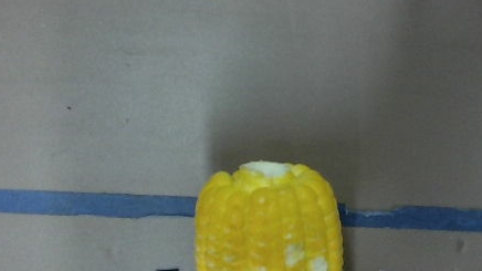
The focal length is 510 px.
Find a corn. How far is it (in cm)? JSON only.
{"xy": [266, 220], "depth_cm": 15.9}
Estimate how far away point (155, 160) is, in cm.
20.3
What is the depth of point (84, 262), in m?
0.210
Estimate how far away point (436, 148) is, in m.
0.201
